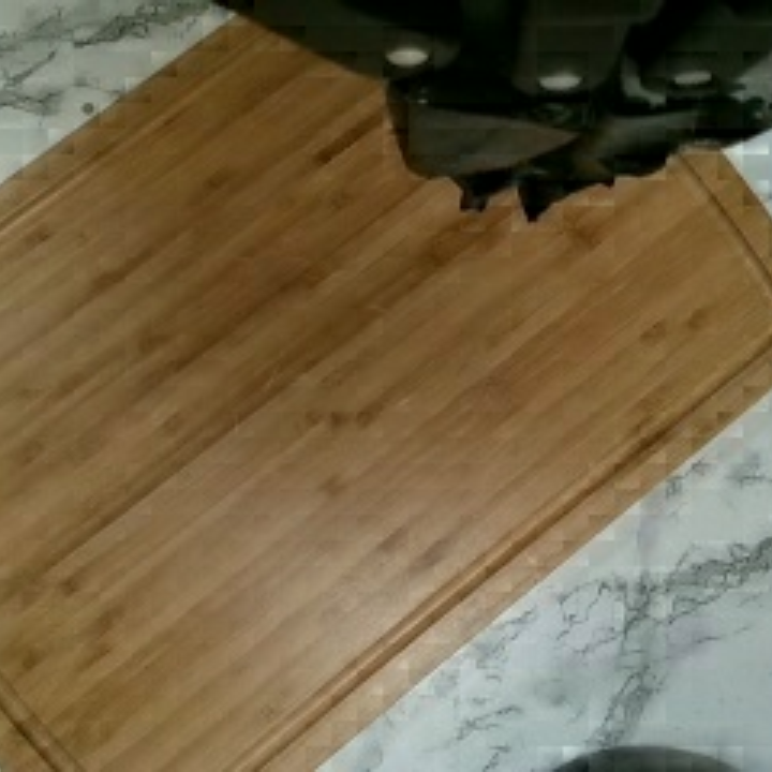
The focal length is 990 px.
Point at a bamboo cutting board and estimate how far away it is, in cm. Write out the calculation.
Pixel: (281, 419)
Opposite edges: (100, 114), (484, 626)
Size in the image = √((484 - 100)² + (626 - 114)²) = 640 px
Real size ≈ 29.6 cm
Distance from the camera = focal length · real size / size in the image = 990 · 29.6 / 640 = 45.8 cm
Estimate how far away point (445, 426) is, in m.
0.442
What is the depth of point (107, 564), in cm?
43.4
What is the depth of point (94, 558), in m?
0.434
